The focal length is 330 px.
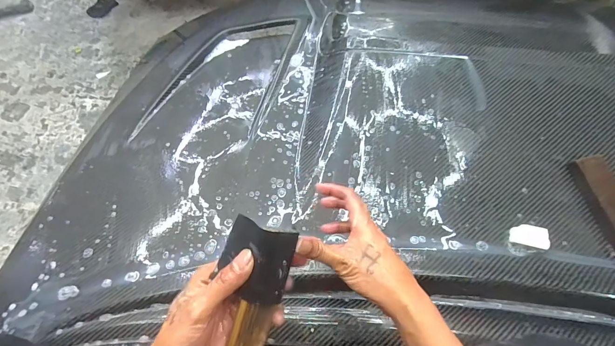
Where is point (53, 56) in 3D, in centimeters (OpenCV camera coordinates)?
(-91.8, -42.2, 118.0)

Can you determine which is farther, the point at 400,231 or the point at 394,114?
the point at 394,114

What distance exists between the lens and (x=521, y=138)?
52.7 cm

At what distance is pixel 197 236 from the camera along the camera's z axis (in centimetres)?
49.9

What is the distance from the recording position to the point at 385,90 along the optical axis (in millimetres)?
561

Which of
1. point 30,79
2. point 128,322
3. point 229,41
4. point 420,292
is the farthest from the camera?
point 30,79

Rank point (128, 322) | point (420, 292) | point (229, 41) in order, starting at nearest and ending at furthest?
point (420, 292)
point (128, 322)
point (229, 41)

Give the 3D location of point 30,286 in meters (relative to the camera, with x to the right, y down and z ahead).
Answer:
(-0.404, 0.165, 0.476)

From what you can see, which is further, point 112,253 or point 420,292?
point 112,253

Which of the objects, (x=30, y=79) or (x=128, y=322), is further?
(x=30, y=79)

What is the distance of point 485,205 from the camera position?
0.496 metres

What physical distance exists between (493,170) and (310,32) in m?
0.457

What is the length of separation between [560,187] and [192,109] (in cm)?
63.1

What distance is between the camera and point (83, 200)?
1.749ft

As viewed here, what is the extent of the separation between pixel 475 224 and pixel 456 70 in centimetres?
27.1

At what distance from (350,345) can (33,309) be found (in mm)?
444

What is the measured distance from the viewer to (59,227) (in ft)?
1.682

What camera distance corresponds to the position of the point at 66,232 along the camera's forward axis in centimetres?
50.9

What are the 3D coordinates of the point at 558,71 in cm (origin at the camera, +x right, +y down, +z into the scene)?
(43.9, -17.8, 57.0)

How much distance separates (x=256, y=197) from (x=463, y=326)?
343 millimetres

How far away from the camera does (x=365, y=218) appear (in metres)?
0.351

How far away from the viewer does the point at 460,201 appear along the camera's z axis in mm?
498

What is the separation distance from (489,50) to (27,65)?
1.449m
